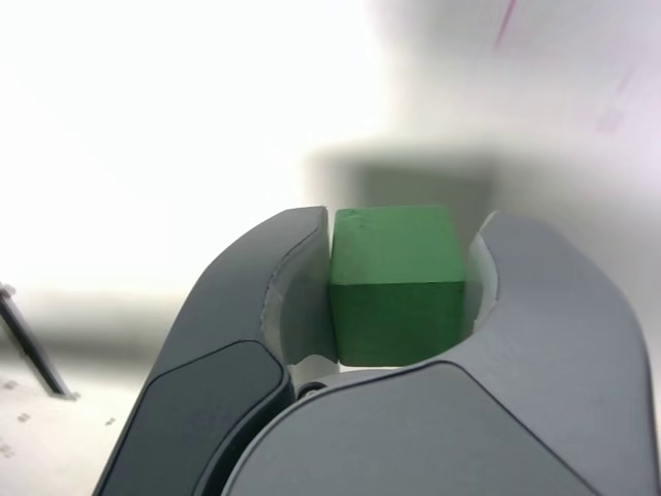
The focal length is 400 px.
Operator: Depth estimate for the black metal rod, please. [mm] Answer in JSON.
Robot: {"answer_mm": 315}
